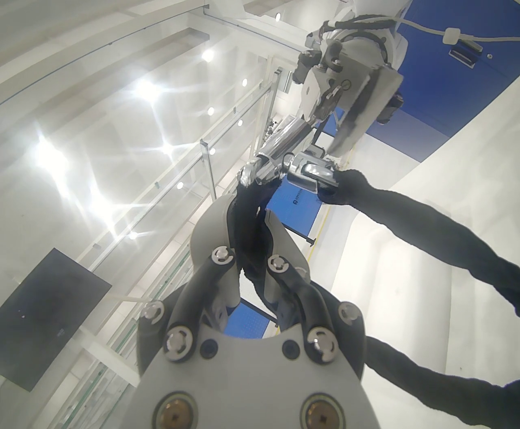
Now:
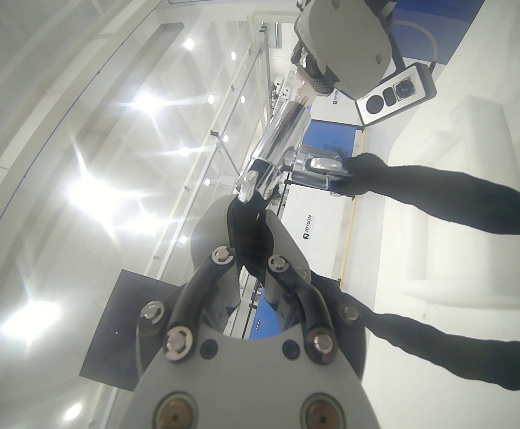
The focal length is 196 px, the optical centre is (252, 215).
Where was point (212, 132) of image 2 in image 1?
[202, 141]
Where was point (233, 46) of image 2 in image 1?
[247, 74]
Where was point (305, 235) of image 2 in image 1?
hidden
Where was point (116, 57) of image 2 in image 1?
[134, 37]
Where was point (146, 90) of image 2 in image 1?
[150, 79]
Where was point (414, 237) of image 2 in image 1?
[359, 298]
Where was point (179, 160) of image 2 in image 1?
[159, 156]
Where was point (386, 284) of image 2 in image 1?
hidden
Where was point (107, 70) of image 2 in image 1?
[120, 44]
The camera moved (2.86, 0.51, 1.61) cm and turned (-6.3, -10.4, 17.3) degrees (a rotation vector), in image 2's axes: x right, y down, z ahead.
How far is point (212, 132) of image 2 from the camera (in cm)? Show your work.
In image 1: (202, 141)
Lens distortion: small
With the camera's turn undone = (202, 141) rotated by (6.3, 10.4, -17.3) degrees = (214, 132)
Disparity in x = 214 - 212 = 2 px, too small to triangulate
Depth by eye ≈ 424.1 cm
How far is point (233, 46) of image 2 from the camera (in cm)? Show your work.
In image 1: (247, 74)
Lens distortion: too large to triangulate
Depth by eye ≈ 453.5 cm
